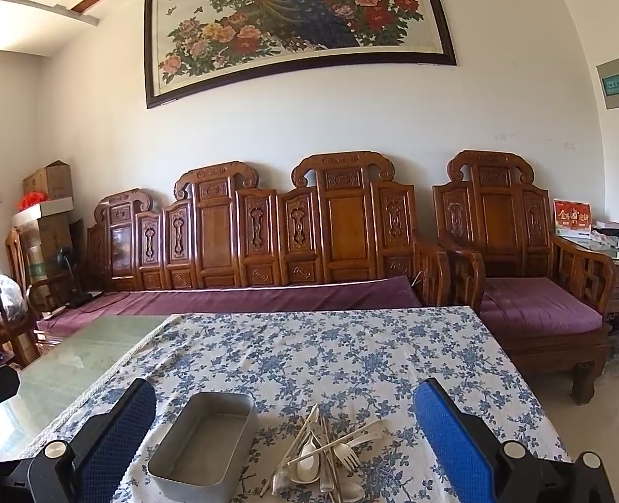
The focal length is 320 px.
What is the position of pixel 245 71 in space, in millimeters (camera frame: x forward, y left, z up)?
(1578, 339, 1038)

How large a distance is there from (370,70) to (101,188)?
6.202 feet

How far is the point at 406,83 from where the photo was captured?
1.49 m

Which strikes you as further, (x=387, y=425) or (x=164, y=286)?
(x=164, y=286)

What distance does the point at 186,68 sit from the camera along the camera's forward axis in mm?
1609

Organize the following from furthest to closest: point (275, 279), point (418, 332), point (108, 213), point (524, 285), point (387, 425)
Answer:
point (108, 213) → point (275, 279) → point (524, 285) → point (418, 332) → point (387, 425)

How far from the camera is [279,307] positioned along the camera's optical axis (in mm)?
1332

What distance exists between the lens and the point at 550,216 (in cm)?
138.3

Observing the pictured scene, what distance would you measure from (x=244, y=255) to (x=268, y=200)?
319 millimetres

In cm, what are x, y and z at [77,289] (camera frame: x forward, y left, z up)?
(169.9, 153.9, -20.2)

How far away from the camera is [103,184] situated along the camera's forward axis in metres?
1.87

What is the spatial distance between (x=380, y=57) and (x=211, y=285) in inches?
61.98

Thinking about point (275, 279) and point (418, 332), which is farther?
point (275, 279)

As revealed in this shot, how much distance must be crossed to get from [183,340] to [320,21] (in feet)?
5.68

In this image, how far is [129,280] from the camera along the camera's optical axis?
5.963ft

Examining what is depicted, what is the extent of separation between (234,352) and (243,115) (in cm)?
137.4

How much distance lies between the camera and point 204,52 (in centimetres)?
157.5

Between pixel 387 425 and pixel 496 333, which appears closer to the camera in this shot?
pixel 387 425

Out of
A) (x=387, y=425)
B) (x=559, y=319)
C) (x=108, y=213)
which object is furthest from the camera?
(x=108, y=213)

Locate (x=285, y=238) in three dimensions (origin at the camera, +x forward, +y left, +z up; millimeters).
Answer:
(1649, 124, 70)

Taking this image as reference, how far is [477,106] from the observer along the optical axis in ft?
4.74

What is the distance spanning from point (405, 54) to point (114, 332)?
1869 mm

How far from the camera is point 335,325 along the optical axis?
865mm
